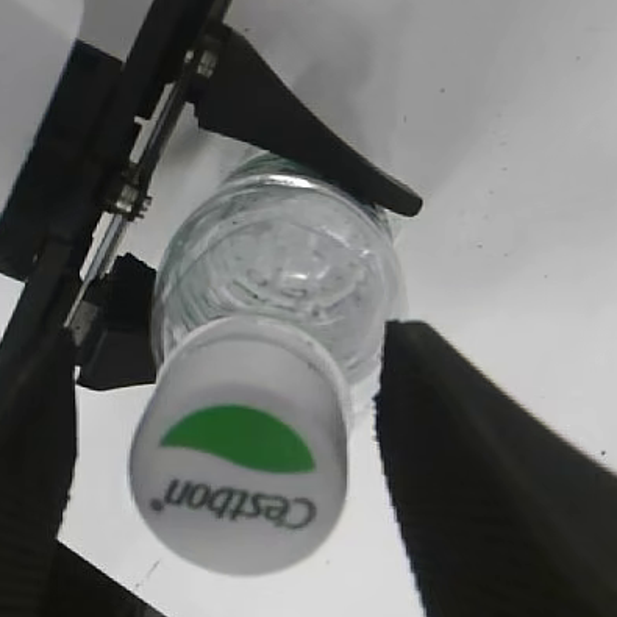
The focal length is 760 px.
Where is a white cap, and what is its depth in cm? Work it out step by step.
Position in the image: (238, 467)
Edges: (234, 574), (244, 316)
Apparent span = √((244 - 234)² + (574 - 316)²) = 258 px
Actual span ≈ 3.6 cm
Distance from the camera = focal length · actual span / apparent span = 760 · 3.6 / 258 = 10.6 cm
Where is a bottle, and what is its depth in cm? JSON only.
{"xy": [275, 297], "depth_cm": 15.7}
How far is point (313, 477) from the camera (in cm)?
10.3
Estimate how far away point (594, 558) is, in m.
0.063
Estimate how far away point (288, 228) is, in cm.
16.4
